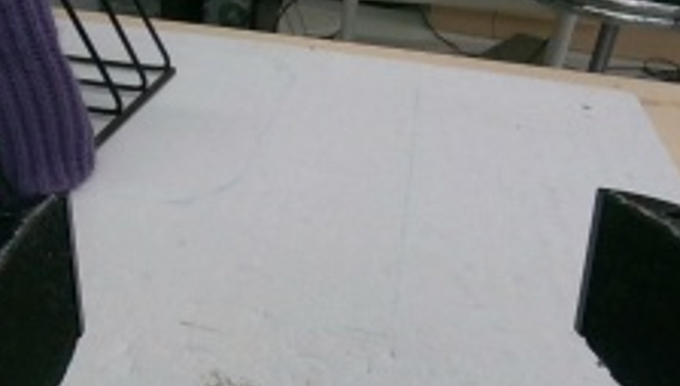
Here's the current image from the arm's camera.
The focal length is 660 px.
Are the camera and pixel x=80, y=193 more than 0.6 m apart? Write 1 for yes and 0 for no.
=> 0
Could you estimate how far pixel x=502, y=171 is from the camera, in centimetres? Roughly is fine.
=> Roughly 32 cm.
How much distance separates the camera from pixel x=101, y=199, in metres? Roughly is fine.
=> Pixel x=101, y=199 sits about 0.26 m away.
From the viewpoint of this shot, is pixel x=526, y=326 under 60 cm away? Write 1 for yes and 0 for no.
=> 1
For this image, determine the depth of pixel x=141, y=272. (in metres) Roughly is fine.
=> Maybe 0.23 m.
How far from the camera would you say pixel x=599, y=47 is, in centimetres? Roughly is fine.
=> The depth is 112 cm.
